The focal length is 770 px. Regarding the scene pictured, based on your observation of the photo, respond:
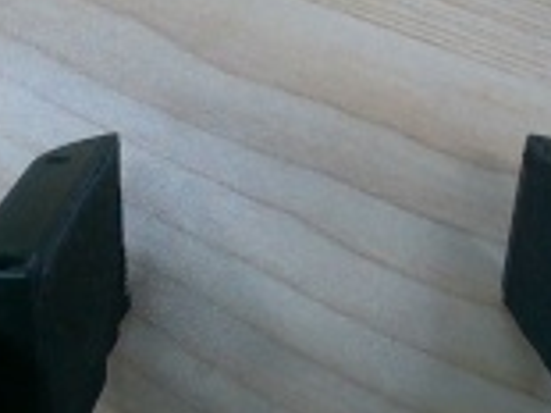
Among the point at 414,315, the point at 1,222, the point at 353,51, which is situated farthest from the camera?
the point at 353,51

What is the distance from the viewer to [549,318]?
0.288ft

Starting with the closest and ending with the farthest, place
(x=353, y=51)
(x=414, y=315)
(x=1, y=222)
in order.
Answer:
(x=1, y=222) → (x=414, y=315) → (x=353, y=51)

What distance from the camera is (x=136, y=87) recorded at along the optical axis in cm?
12.4

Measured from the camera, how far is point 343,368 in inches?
4.11

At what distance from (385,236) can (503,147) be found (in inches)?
0.97

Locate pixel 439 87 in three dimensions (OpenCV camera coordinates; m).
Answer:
(0.026, -0.019, 0.125)

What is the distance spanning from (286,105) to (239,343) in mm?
40

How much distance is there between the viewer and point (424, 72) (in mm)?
127

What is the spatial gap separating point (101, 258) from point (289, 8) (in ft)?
0.221

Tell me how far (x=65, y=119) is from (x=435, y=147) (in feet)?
0.191

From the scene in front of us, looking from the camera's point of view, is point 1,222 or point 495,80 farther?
point 495,80

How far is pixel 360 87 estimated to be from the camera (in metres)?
0.125

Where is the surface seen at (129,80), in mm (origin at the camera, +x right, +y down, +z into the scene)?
(-24, -21, 124)

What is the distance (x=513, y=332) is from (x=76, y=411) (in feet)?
0.201

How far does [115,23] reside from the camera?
13.0cm

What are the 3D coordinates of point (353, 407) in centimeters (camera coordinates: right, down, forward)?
(1.0, 2.6, 10.2)

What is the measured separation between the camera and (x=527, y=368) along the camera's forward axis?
105 millimetres

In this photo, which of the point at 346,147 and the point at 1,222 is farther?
the point at 346,147

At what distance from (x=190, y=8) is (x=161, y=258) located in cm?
4.6

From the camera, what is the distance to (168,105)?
123 millimetres

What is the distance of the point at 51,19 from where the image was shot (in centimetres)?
13.0
